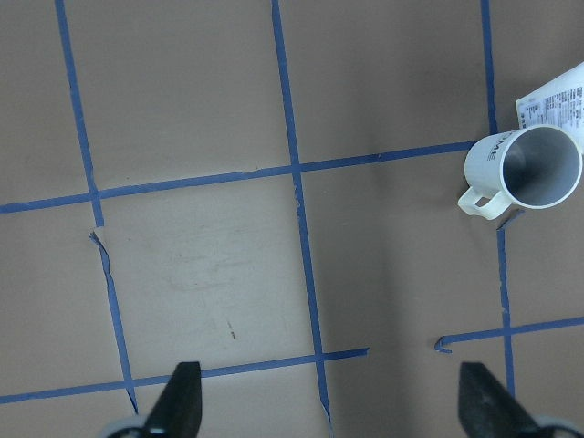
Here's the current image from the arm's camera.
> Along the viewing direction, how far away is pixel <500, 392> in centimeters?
12.2 cm.
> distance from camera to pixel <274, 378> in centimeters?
53.5 cm.
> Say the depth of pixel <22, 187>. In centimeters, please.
49.6 cm.
